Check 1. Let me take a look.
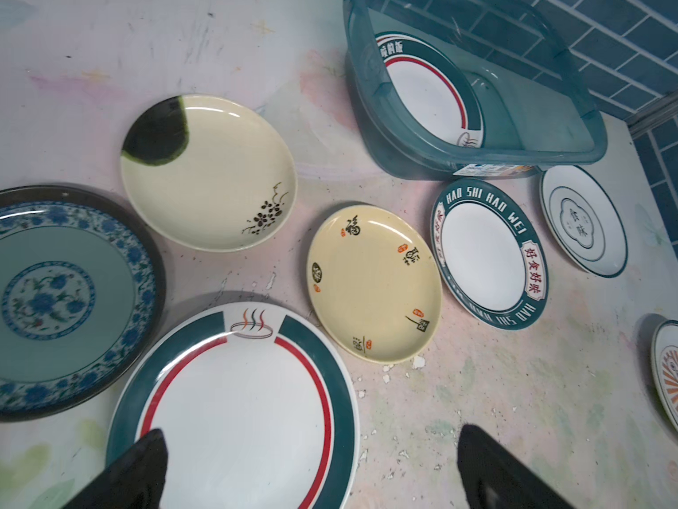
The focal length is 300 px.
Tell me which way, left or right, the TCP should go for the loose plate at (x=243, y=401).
Should be left.
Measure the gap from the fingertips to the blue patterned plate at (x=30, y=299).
Looks like 23.1 centimeters.
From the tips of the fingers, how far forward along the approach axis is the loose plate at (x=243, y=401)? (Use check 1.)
Around 10.4 centimeters forward.
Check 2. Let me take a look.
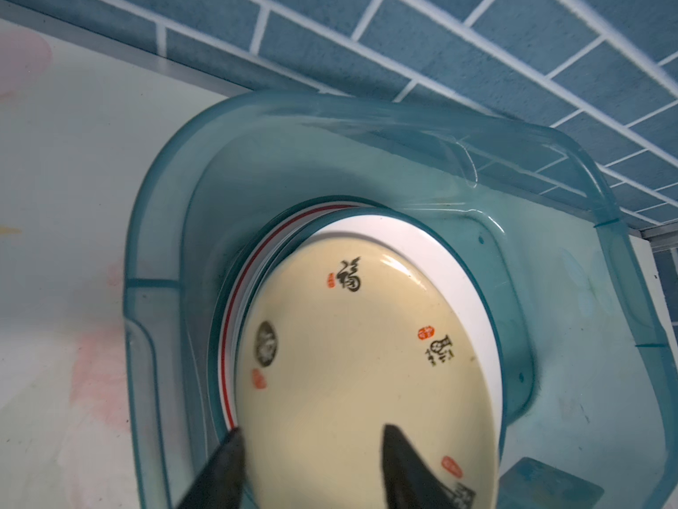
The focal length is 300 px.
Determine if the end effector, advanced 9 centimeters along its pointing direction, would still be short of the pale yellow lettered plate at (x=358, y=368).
no
